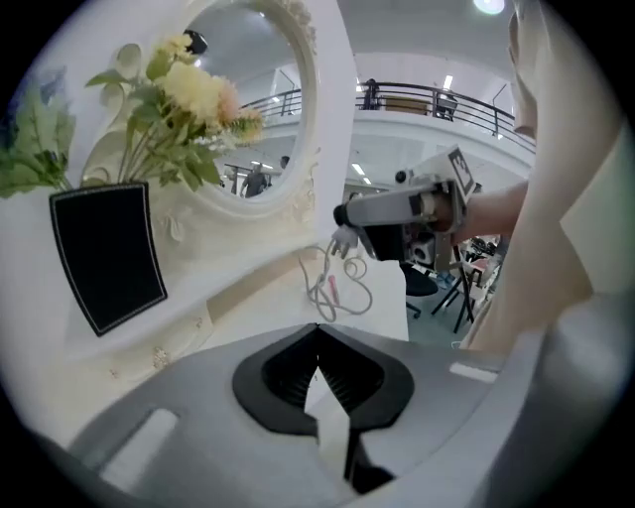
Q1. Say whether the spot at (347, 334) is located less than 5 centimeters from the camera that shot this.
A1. Nope

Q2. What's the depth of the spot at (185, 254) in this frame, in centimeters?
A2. 21.5 centimeters or so.

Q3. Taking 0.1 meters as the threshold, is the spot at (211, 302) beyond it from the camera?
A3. Yep

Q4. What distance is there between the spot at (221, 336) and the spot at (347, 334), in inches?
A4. 8.4 inches or so.

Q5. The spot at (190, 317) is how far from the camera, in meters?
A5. It's about 0.145 meters away.

